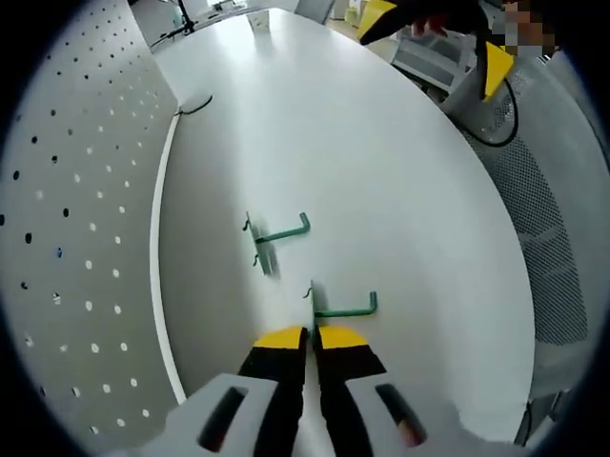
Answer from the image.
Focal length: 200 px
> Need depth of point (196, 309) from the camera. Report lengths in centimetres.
Its depth is about 13.0 centimetres.
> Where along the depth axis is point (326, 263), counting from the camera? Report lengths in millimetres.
It's about 136 millimetres away.
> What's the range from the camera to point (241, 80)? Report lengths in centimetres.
Its depth is about 23.5 centimetres.
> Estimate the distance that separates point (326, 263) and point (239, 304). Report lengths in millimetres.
approx 68 millimetres
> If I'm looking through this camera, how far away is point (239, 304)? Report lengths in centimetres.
13.0 centimetres.
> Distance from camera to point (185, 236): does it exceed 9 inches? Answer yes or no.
no
